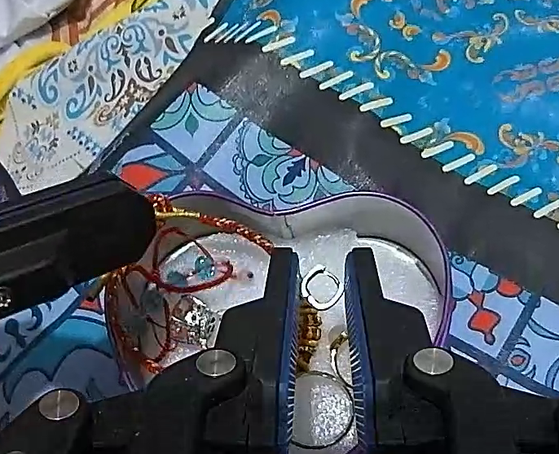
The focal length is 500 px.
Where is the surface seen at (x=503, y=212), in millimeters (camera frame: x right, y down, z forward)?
(81, -3, 172)

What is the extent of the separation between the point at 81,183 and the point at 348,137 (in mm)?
114

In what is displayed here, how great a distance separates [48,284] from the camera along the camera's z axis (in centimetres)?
8.7

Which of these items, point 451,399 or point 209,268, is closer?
point 451,399

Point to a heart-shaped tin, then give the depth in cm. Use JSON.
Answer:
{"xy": [415, 235], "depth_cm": 14.1}

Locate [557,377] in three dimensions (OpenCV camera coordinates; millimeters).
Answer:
(87, 52, 139)

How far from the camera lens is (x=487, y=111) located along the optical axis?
0.623 feet

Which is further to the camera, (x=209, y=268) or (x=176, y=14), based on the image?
(x=176, y=14)

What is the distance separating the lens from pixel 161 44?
24.4 centimetres

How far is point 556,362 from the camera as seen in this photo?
0.466ft

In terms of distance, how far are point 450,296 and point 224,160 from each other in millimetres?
105

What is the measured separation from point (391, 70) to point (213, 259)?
0.109 metres

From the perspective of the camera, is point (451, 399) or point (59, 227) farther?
point (59, 227)

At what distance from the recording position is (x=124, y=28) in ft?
0.813

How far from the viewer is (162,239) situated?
0.501 ft

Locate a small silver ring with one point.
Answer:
(325, 285)

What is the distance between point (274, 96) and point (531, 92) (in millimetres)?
109

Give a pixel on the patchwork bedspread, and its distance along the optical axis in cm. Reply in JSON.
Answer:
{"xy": [492, 28], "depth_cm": 20.4}

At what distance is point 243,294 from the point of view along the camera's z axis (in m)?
0.149

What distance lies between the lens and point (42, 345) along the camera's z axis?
0.173 m
